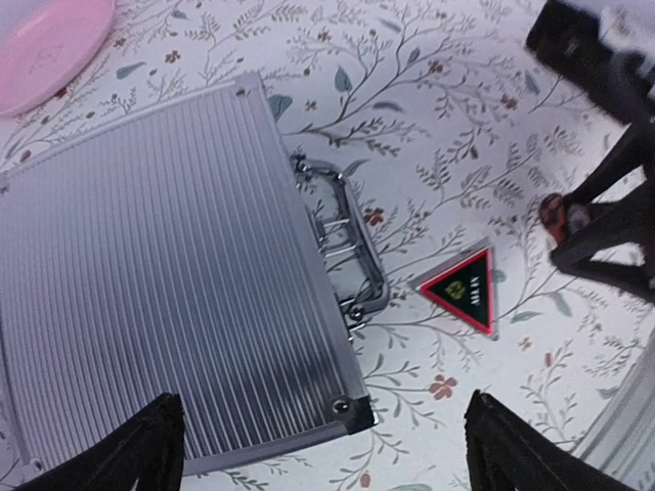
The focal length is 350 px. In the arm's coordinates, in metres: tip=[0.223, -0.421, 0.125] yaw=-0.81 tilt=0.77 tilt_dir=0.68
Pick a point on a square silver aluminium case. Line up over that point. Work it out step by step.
Square silver aluminium case: pixel (162, 268)
Spot straight below the gripper: (316, 397)
Error right in the picture ≈ -0.074 m
Error up in the picture ≈ 0.056 m
Picture right, in the arm's axes = (cos(yaw), sin(yaw)) = (cos(-0.81), sin(-0.81)) = (0.689, -0.724)
Picture up, in the arm's axes = (-sin(yaw), cos(yaw)) = (0.724, 0.689)
Move = error right · picture right + error up · picture up = -0.074 · (0.689, -0.724) + 0.056 · (0.724, 0.689) = (-0.010, 0.092) m
Goal = tip + move = (0.223, -0.421) + (-0.010, 0.092) = (0.213, -0.329) m
Distance to move = √((-0.010)² + 0.092²) = 0.093 m
Lined up before moving (within 0.02 m)? 0.093 ≥ 0.02, so no
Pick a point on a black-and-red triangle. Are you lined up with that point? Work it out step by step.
Black-and-red triangle: pixel (463, 288)
Spot straight below the gripper: (316, 397)
Error right in the picture ≈ 0.100 m
Error up in the picture ≈ 0.058 m
Picture right, in the arm's axes = (cos(yaw), sin(yaw)) = (cos(-0.81), sin(-0.81)) = (0.689, -0.724)
Picture up, in the arm's axes = (-sin(yaw), cos(yaw)) = (0.724, 0.689)
Move = error right · picture right + error up · picture up = 0.100 · (0.689, -0.724) + 0.058 · (0.724, 0.689) = (0.111, -0.032) m
Goal = tip + move = (0.223, -0.421) + (0.111, -0.032) = (0.334, -0.453) m
Distance to move = √(0.111² + (-0.032)²) = 0.116 m
Lined up (within 0.02 m)? 0.116 ≥ 0.02, so no
